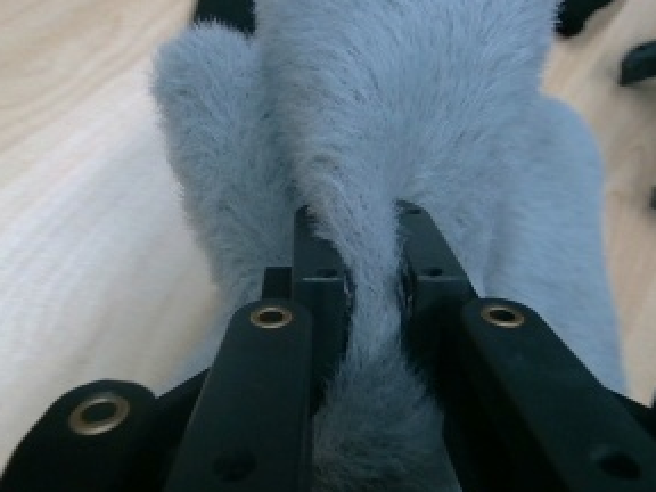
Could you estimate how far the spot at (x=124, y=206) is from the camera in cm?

~19.4 cm

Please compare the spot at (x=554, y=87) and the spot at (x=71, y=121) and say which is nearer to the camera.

the spot at (x=71, y=121)

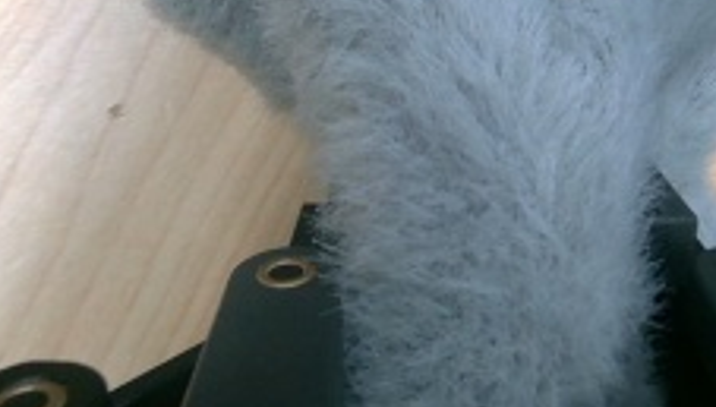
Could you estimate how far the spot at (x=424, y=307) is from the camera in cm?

~7.3 cm

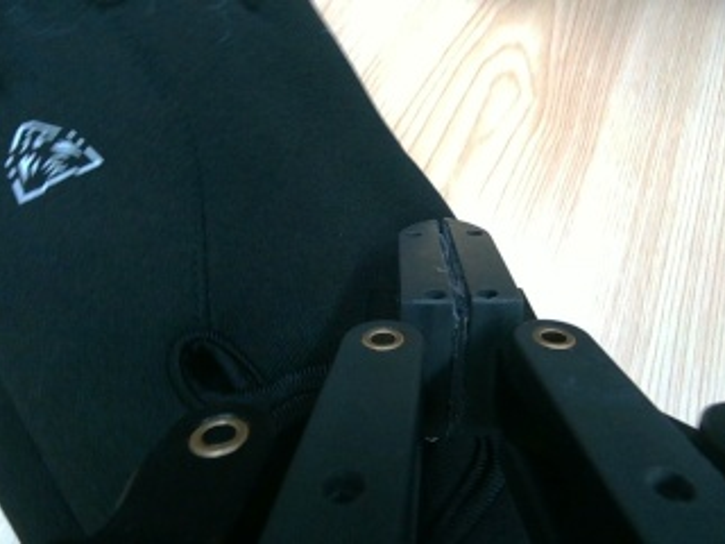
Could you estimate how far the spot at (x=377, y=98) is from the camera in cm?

~14.3 cm

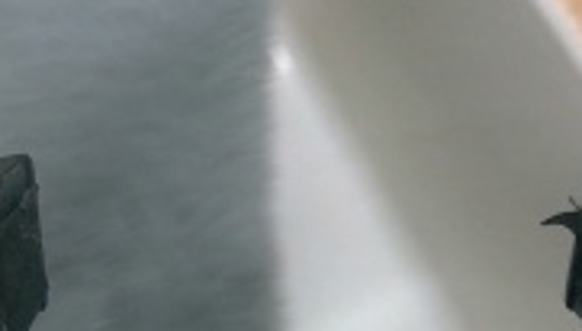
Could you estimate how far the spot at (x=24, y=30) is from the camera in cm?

~21.6 cm

